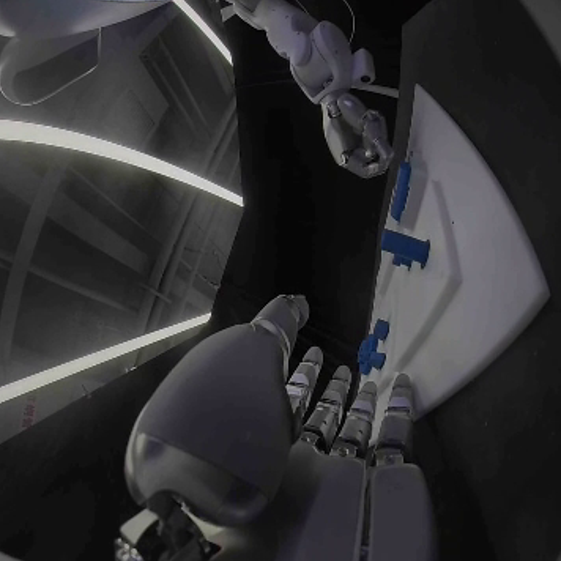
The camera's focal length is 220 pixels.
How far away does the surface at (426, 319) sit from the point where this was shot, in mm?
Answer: Approximately 123 millimeters.
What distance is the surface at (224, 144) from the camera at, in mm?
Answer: Approximately 3040 millimeters.
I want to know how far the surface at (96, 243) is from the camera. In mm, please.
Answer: Approximately 1500 millimeters.
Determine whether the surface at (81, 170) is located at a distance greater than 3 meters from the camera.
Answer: Nope.
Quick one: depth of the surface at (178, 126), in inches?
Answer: Approximately 88 inches.
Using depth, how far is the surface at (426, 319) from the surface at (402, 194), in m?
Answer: Approximately 0.14 meters.
